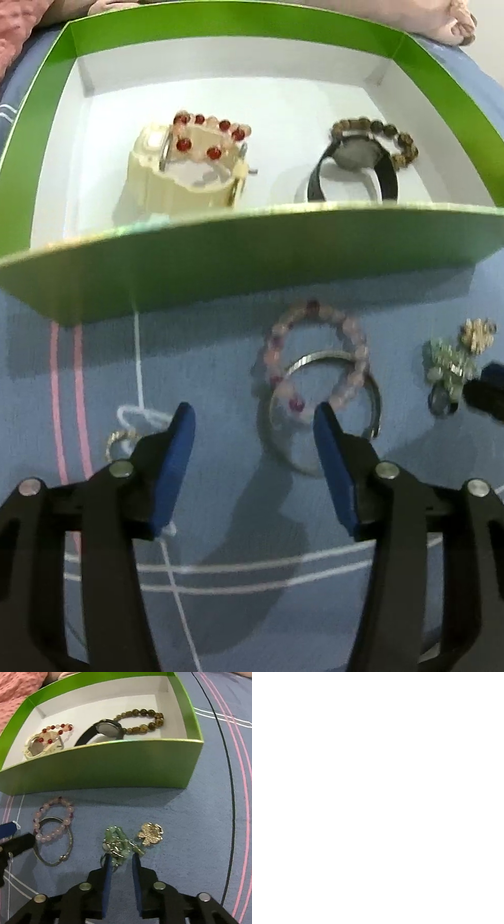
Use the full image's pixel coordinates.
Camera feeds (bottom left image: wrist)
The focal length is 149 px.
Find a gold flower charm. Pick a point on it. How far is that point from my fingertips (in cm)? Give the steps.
Where the fingertips would meet: at (123, 861), depth ≈ 12.9 cm
Gold flower charm: at (150, 833), depth ≈ 13.0 cm
Forward = object depth - fingertip depth = 13.0 - 12.9 = 0.1 cm
Right of the fingertips ≈ 2.4 cm
Down from the fingertips ≈ -2.5 cm
Distance = sqrt(forward^2 + right^2 + down^2) = sqrt(0.1^2 + 2.4^2 + (-2.5)^2) = 3.5 cm
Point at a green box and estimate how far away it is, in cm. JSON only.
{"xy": [100, 769], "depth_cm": 12.4}
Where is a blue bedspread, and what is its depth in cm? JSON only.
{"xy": [197, 832], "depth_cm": 13.2}
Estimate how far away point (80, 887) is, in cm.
7.6
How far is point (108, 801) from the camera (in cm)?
15.9
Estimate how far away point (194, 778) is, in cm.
14.3
